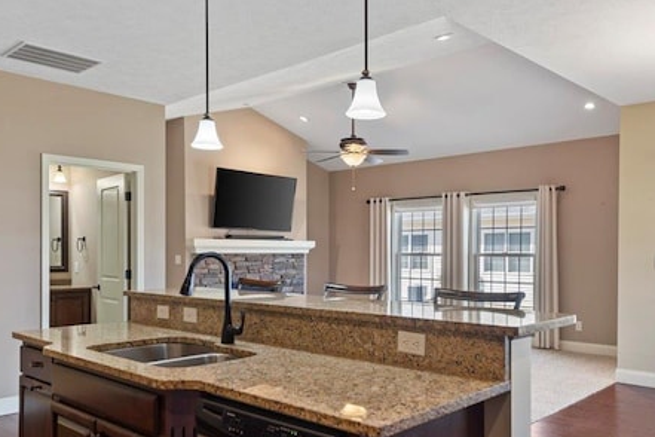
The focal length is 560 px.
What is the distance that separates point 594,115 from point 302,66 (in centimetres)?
368

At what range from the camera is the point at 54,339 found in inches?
105

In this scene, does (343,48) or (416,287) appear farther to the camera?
(416,287)

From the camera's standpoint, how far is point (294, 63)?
4578 mm

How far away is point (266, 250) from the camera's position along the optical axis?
7.89 metres

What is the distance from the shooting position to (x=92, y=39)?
401 cm

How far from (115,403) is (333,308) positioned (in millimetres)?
889

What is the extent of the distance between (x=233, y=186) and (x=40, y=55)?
3484 mm

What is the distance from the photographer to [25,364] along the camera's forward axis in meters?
2.78

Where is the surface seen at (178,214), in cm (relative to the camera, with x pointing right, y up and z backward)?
(-190, 4, -736)

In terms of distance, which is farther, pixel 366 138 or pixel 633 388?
pixel 366 138

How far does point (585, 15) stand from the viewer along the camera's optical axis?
3.42m

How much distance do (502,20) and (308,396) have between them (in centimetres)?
286

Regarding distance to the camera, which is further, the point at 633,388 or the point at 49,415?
the point at 633,388

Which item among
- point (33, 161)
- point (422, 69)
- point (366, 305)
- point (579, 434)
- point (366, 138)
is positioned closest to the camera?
point (366, 305)

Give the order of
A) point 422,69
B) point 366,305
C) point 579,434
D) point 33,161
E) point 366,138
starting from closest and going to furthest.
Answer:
point 366,305 < point 579,434 < point 33,161 < point 422,69 < point 366,138

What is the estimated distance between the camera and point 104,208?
6204mm

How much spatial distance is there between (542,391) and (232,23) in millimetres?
4060

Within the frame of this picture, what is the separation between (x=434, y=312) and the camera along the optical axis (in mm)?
2118

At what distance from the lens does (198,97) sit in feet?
19.2

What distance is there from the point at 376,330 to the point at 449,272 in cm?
629

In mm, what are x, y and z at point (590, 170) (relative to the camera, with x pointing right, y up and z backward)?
(3320, 606, -6955)

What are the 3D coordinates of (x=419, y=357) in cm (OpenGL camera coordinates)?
(33, -49, -195)
